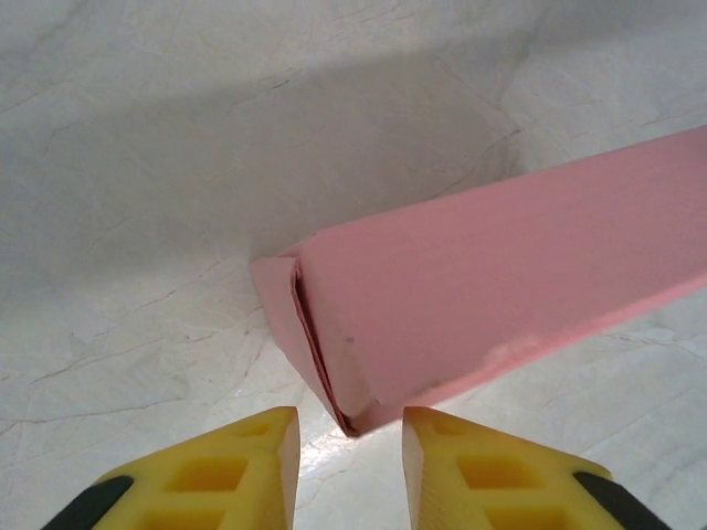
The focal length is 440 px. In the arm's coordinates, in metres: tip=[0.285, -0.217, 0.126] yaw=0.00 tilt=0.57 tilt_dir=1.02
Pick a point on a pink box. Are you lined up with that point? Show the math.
Pink box: at (405, 306)
Going straight down, the gripper lands at: (273, 350)
Error right in the picture ≈ 0.010 m
Error up in the picture ≈ 0.027 m
Picture right, in the arm's axes = (cos(yaw), sin(yaw)) = (cos(0.00), sin(0.00)) = (1.000, 0.000)
Picture up, in the arm's axes = (-sin(yaw), cos(yaw)) = (0.000, 1.000)
Move = error right · picture right + error up · picture up = 0.010 · (1.000, 0.000) + 0.027 · (0.000, 1.000) = (0.010, 0.027) m
Goal = tip + move = (0.285, -0.217) + (0.010, 0.027) = (0.295, -0.190) m
Distance to move = √(0.010² + 0.027²) = 0.029 m
Lined up (within 0.02 m)? 0.029 ≥ 0.02, so no
